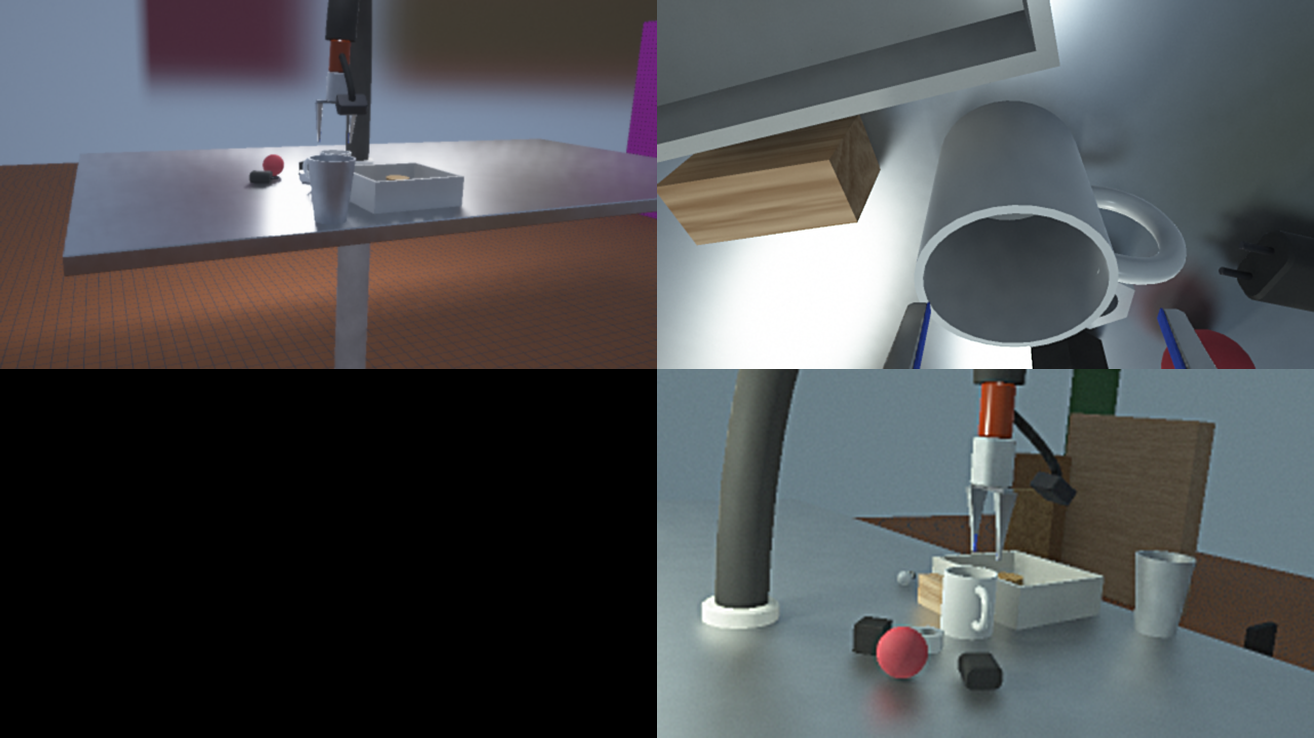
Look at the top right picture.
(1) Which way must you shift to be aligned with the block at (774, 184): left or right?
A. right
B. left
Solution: B
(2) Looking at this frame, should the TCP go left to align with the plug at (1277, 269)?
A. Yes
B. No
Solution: B
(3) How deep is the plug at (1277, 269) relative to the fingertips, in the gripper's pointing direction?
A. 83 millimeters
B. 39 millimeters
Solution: A
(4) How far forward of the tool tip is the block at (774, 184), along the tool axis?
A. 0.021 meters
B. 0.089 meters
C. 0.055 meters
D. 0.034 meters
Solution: C
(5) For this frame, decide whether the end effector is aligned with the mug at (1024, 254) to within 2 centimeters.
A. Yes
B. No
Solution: B
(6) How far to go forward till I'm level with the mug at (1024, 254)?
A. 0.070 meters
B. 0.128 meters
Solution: A
